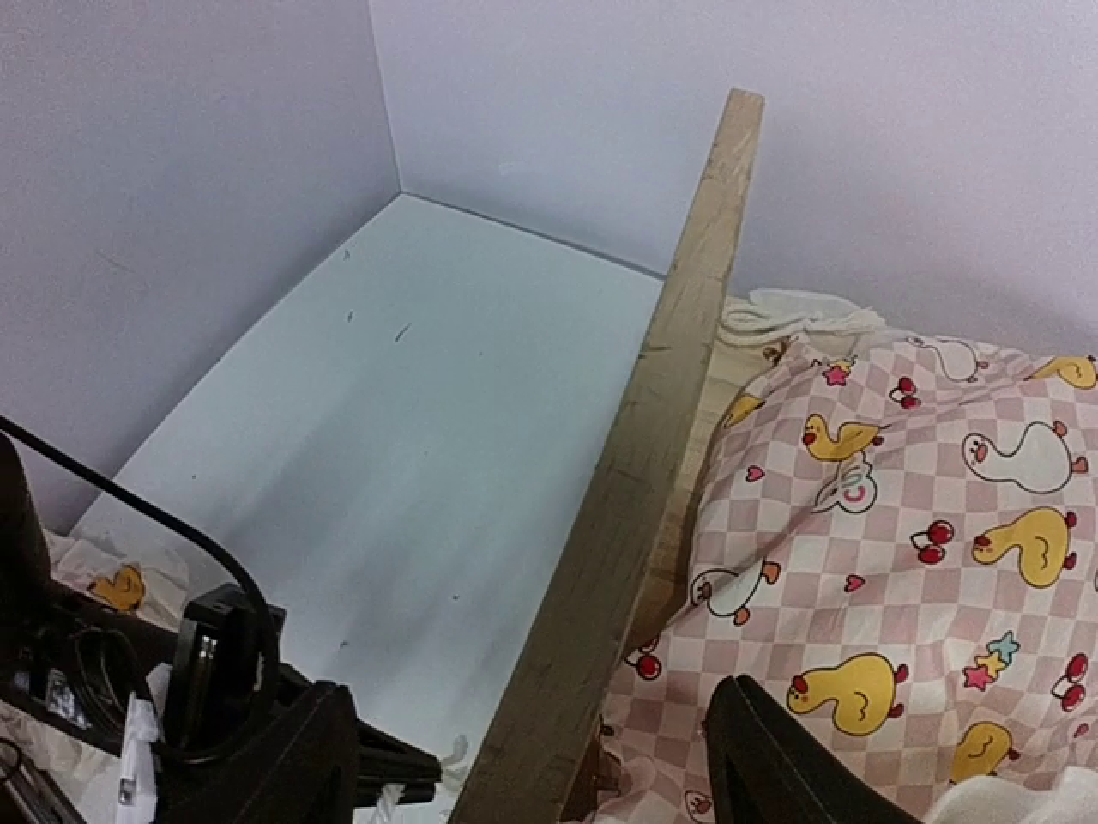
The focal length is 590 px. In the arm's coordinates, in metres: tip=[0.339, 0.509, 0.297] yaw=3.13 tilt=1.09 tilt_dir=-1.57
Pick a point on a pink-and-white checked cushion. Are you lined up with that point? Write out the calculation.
Pink-and-white checked cushion: at (892, 567)
Where the gripper would land, going straight down: (535, 720)
Offset right in the picture ~ 0.150 m
Offset up in the picture ~ 0.059 m
Picture right, in the arm's axes = (cos(yaw), sin(yaw)) = (cos(3.13), sin(3.13)) = (-1.000, 0.012)
Picture up, in the arm's axes = (-sin(yaw), cos(yaw)) = (-0.012, -1.000)
Move = offset right * picture right + offset up * picture up = 0.150 * (-1.000, 0.012) + 0.059 * (-0.012, -1.000) = (-0.151, -0.057) m
Goal = tip + move = (0.339, 0.509) + (-0.151, -0.057) = (0.188, 0.452) m
Distance to move = sqrt((-0.151)**2 + (-0.057)**2) = 0.161 m
Lined up (within 0.02 m)? 0.161 >= 0.02, so no
